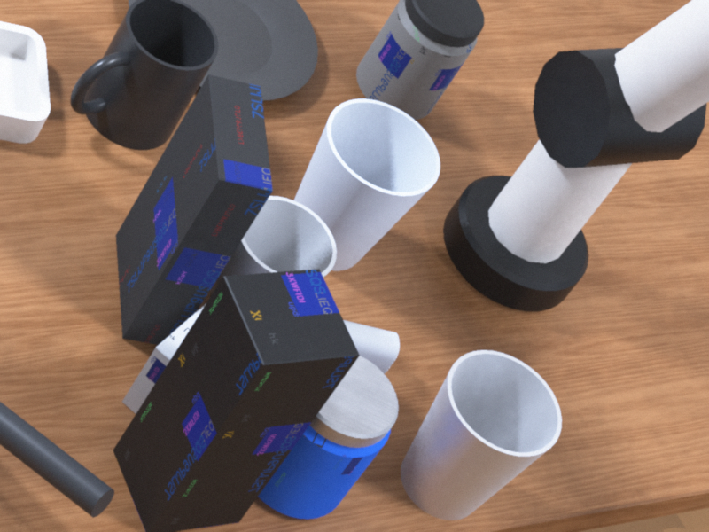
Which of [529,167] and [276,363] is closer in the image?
[276,363]

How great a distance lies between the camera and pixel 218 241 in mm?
1698

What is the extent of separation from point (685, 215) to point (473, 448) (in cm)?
47.5

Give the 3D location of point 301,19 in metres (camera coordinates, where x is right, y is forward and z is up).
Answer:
(-0.042, 2.043, 0.199)

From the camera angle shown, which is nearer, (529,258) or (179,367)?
(179,367)

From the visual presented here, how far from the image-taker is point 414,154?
188.3cm

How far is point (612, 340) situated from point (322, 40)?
34.1 cm

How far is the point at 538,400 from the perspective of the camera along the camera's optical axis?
1776 millimetres

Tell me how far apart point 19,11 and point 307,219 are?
0.974 feet

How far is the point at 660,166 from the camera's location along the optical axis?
2.146 meters

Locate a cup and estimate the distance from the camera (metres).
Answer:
[376, 159], 1.903 metres

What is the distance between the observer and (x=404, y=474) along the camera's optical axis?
1.795 m

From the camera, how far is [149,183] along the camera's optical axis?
1.779 m

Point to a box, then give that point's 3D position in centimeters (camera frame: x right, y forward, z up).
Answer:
(193, 209), at (-10.7, 168.3, 3.7)

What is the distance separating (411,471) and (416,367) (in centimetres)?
11.6

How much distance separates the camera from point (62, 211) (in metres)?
1.821

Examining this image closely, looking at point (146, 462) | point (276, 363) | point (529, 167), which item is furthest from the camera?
point (529, 167)

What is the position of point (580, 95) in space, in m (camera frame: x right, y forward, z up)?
(0.163, 1.831, 0.123)

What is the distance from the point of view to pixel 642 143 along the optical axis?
72.39 inches
